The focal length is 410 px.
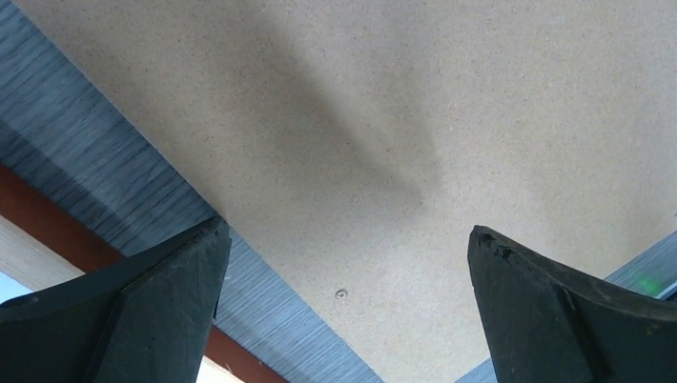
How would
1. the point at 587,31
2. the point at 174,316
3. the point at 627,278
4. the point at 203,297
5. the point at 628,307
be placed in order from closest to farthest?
the point at 628,307 < the point at 174,316 < the point at 203,297 < the point at 587,31 < the point at 627,278

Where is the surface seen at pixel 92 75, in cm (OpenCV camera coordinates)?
(-6.6, -3.1, 11.2)

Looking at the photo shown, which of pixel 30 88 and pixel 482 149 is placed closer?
pixel 30 88

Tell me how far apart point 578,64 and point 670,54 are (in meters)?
0.051

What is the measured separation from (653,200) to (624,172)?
0.038m

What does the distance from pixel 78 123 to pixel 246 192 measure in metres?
0.053

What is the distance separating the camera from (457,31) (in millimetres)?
137

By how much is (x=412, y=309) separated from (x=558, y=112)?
4.35 inches

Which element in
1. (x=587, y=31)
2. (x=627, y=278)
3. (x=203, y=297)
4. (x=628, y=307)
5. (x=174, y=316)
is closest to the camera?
(x=628, y=307)

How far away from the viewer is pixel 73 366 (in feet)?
0.231

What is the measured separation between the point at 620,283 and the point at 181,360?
25.9cm

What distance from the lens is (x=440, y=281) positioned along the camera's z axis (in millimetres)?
195

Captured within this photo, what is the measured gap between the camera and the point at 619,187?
20.2 centimetres

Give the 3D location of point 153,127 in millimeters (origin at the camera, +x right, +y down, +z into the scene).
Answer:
(-55, -19, 123)

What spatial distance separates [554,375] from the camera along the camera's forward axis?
0.280 feet

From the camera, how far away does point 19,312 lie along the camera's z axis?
0.220 ft

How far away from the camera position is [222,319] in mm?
168

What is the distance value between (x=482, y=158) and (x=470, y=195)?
1.7cm

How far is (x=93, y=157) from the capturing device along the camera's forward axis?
0.405 ft

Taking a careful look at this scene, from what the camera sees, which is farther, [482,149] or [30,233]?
[482,149]

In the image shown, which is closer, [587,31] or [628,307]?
[628,307]

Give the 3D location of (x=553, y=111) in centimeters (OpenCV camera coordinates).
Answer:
(8.9, -3.3, 16.6)

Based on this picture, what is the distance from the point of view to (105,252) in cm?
13.5
